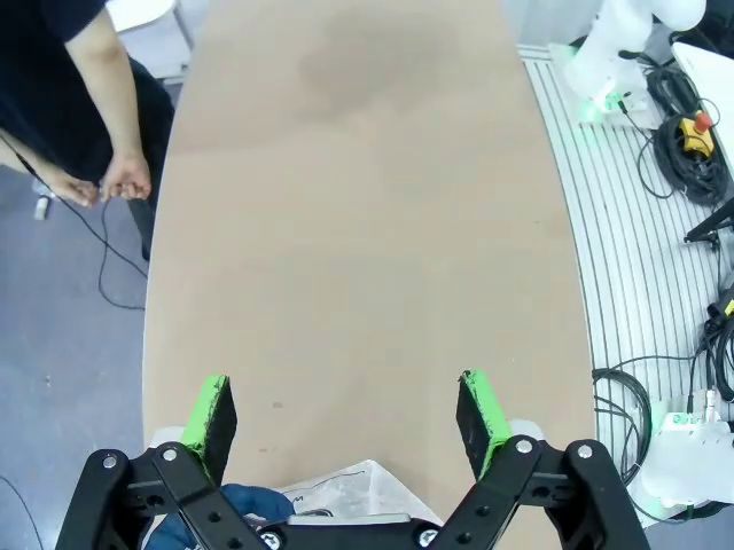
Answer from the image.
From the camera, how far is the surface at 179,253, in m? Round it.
Looks like 0.53 meters.
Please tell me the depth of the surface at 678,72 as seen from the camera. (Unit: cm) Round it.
About 77 centimeters.
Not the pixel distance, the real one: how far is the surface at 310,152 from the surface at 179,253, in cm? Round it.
They're about 23 centimeters apart.
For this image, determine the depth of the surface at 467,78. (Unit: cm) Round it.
Roughly 61 centimeters from the viewpoint.
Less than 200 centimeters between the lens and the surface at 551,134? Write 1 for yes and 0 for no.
1
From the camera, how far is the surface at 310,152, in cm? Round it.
Roughly 57 centimeters from the viewpoint.
